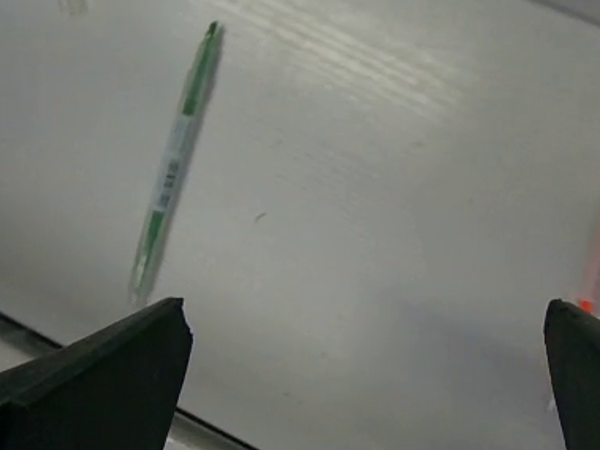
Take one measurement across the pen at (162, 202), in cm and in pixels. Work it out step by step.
Physical size ≈ 14.5 cm
Edge pixels: (133, 303), (215, 22)
Size in pixels = √((215 - 133)² + (303 - 22)²) = 293 px
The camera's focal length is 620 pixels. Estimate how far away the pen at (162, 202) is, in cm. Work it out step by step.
Depth = focal length × physical size / size in pixels = 620 × 14.5 / 293 = 30.7 cm
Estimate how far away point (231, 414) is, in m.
0.312
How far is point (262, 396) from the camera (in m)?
0.308
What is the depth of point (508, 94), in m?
0.269
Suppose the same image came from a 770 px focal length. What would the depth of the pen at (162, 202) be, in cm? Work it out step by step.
Depth = focal length × physical size / size in pixels = 770 × 14.5 / 293 = 38.1 cm
